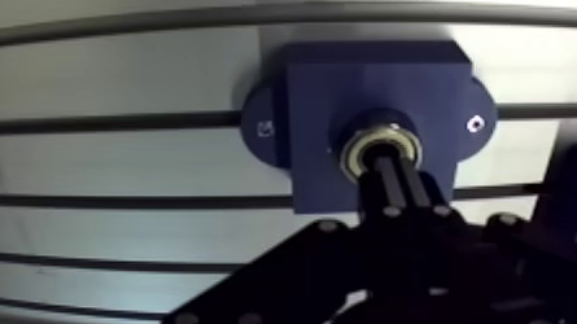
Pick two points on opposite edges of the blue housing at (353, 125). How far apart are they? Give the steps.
True size ≈ 11.9 cm
Opposite edges: (240, 130), (497, 120)
Size in pixels = √((497 - 240)² + (130 - 120)²) = 257 px
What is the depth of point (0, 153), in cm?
23.9
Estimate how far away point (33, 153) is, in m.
0.239
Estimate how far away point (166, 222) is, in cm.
26.4
